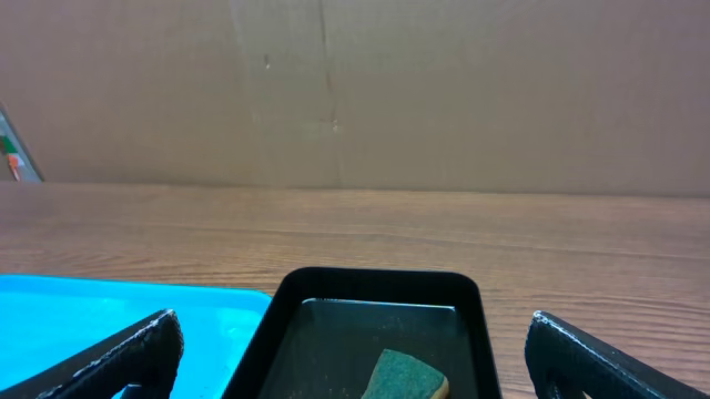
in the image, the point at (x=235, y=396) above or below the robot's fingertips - Below
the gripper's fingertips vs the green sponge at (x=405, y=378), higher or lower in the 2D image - Higher
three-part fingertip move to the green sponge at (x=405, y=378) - Right: 3.8 centimetres, then down: 15.5 centimetres, then forward: 11.0 centimetres
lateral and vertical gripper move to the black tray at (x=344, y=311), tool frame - Left: 0.9 centimetres, then down: 18.5 centimetres
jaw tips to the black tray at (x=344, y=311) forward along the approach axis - 21.2 centimetres
